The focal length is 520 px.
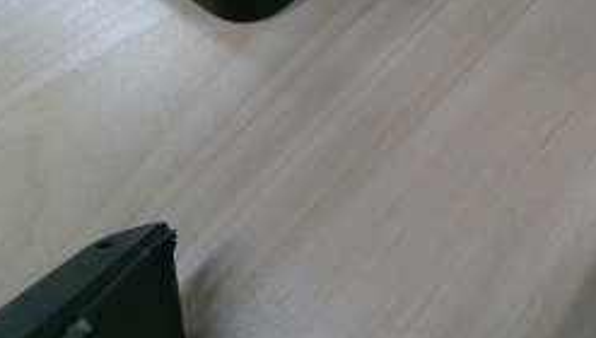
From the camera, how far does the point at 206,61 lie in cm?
13.3

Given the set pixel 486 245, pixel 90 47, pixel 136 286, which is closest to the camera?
pixel 136 286

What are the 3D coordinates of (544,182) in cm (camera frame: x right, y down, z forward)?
(5.2, 0.3, 10.5)

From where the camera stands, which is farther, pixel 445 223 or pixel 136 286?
pixel 445 223

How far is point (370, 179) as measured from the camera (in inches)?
4.35

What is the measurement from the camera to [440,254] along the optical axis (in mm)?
100

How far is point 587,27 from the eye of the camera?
12.5cm

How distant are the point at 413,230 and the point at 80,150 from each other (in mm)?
76

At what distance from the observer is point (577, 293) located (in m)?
0.092

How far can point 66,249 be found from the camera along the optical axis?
0.112 m

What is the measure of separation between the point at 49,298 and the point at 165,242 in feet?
0.065

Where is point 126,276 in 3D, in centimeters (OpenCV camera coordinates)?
(-2.3, 1.5, 7.4)

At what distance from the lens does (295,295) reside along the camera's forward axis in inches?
3.94

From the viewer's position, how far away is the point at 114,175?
12.0cm

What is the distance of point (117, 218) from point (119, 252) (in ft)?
0.130

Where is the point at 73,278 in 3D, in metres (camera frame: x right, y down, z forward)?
(-0.028, 0.014, 0.070)

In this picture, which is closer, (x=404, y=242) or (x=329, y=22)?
(x=404, y=242)

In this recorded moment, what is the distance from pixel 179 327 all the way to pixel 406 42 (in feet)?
0.274

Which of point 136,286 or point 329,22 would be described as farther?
point 329,22

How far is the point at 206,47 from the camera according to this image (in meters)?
0.136

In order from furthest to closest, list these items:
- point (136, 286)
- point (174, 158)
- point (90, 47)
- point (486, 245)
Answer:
point (90, 47)
point (174, 158)
point (486, 245)
point (136, 286)

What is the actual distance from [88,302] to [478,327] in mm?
65

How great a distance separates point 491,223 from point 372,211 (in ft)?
0.080
